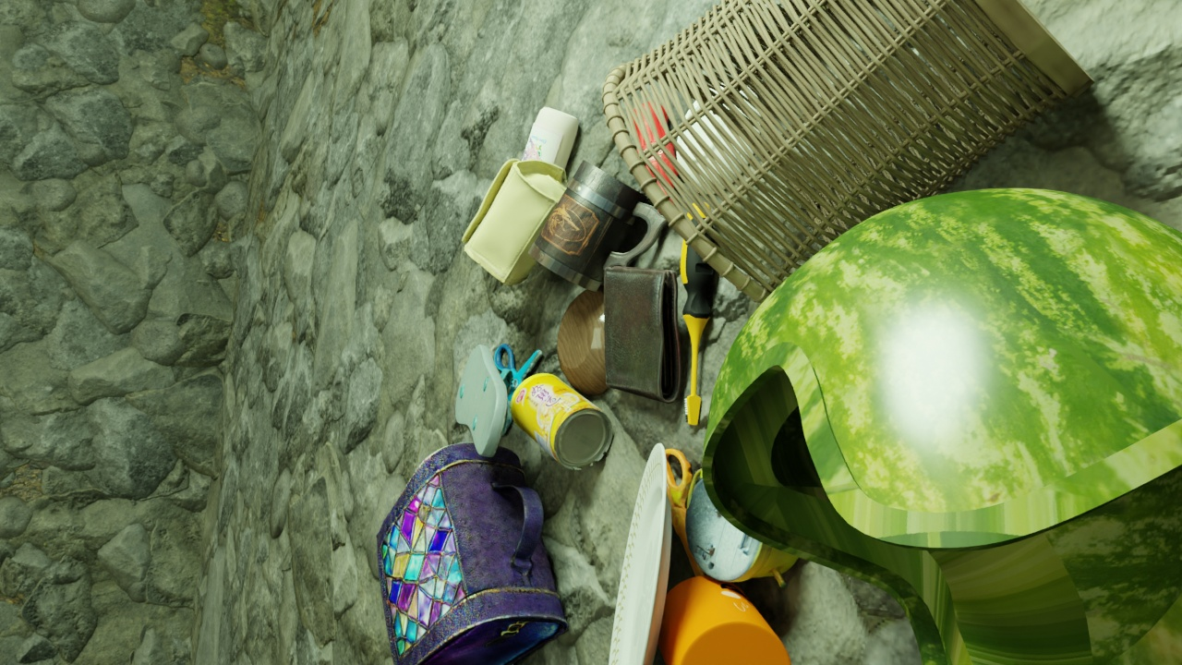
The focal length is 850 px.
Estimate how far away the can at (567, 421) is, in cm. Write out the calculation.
Opposite edges: (519, 384), (603, 457)
Actual size: about 11.3 cm
Size in pixels = sqrt((603 - 519)^2 + (457 - 384)^2) = 111 px
Distance = focal length * actual size / size in pixels = 850 * 11.3 / 111 = 86.5 cm
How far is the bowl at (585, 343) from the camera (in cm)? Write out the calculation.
Opposite edges: (584, 290), (588, 396)
Actual size: about 11.0 cm
Size in pixels = sqrt((588 - 584)^2 + (396 - 290)^2) = 106 px
Distance = focal length * actual size / size in pixels = 850 * 11.0 / 106 = 88.2 cm
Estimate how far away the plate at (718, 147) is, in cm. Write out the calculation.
Opposite edges: (685, 112), (748, 166)
Actual size: about 7.5 cm
Size in pixels = sqrt((748 - 685)^2 + (166 - 112)^2) = 83 px
Distance = focal length * actual size / size in pixels = 850 * 7.5 / 83 = 76.8 cm
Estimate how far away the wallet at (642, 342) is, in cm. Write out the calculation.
Opposite edges: (642, 268), (642, 396)
Actual size: about 11.9 cm
Size in pixels = 396 - 268 = 128 px
Distance = focal length * actual size / size in pixels = 850 * 11.9 / 128 = 79.0 cm
